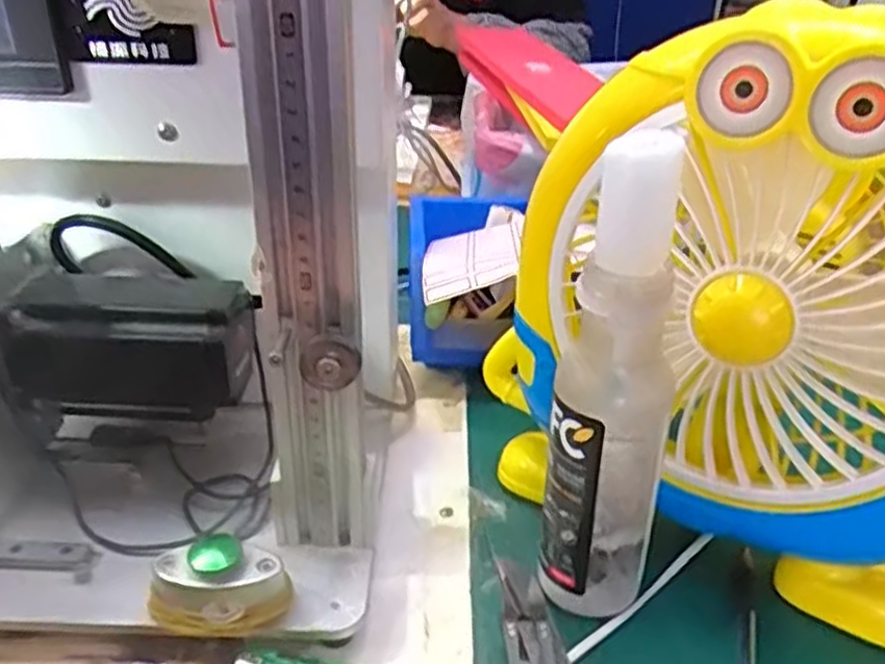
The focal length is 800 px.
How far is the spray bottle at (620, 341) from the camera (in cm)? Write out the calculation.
Opposite edges: (638, 127), (592, 618)
True size ~ 21.7 cm
Size in pixels = sqrt((638 - 592)**2 + (618 - 127)**2) = 493 px
Depth = focal length * true size / size in pixels = 800 * 21.7 / 493 = 35.2 cm
